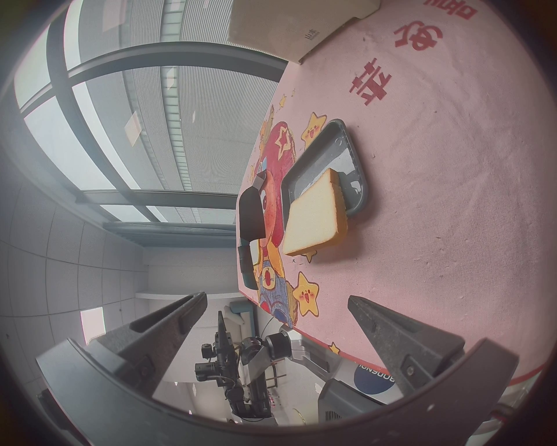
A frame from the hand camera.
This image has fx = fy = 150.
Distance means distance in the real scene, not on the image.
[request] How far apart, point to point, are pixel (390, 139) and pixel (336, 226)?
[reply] 8.6cm
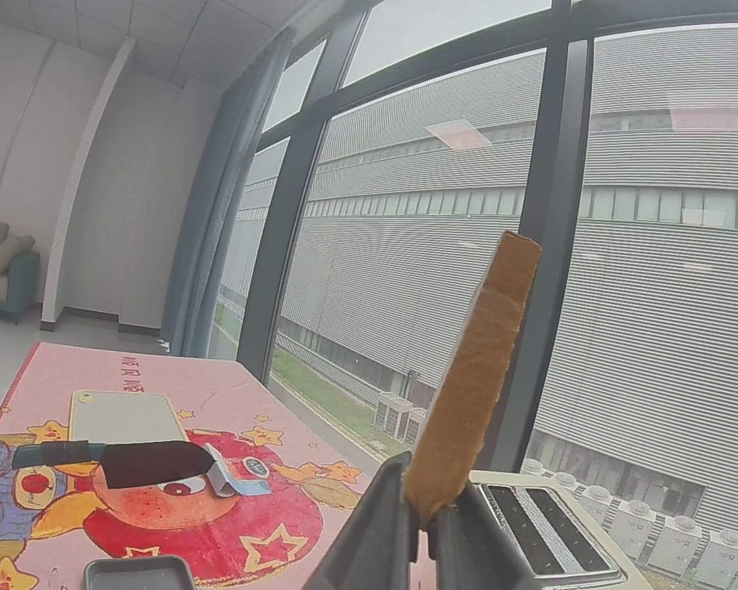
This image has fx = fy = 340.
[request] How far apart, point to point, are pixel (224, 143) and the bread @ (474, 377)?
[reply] 302.1cm
